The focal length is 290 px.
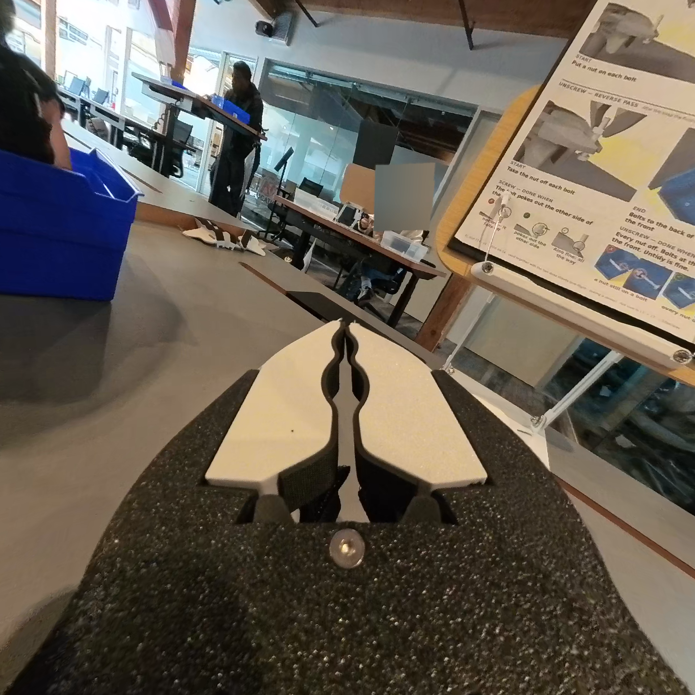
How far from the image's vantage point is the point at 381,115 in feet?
13.201

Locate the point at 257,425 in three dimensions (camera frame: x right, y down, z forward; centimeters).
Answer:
(-2.3, 2.0, 7.6)

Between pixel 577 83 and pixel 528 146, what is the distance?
0.078 metres

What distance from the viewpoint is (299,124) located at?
463.3cm

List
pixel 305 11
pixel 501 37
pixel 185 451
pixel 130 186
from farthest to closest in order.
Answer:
pixel 305 11 > pixel 501 37 > pixel 130 186 > pixel 185 451

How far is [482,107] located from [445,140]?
491 mm

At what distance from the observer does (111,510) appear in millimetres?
132

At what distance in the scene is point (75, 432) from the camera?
156 mm

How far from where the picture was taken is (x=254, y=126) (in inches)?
118.24

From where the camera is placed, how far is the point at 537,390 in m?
3.374

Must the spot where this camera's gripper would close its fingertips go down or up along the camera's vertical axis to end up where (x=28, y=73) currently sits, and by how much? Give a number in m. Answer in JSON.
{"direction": "up", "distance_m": 0.175}

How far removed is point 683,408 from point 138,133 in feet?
19.929

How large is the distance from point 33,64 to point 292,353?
292 millimetres

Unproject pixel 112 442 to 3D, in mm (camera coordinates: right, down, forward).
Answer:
(-128, 52, 159)

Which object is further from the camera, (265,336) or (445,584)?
(265,336)

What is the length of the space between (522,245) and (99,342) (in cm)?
41.3

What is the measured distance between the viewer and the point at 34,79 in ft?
0.656

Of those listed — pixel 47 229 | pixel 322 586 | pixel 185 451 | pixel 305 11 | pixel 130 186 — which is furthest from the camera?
pixel 305 11

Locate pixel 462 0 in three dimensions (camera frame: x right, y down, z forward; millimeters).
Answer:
(1067, -3234, 2715)

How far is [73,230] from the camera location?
0.722 ft

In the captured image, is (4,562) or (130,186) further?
(130,186)

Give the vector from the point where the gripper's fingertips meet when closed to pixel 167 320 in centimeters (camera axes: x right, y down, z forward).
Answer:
(-17.4, -1.6, 14.0)

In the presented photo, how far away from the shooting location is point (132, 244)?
412 millimetres

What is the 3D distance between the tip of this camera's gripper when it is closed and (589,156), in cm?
36.8

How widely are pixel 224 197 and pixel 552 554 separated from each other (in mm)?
3820

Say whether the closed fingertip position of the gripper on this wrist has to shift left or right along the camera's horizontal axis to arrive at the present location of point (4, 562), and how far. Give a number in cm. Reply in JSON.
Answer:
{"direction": "left", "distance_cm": 12.4}

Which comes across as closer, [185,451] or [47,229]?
[185,451]
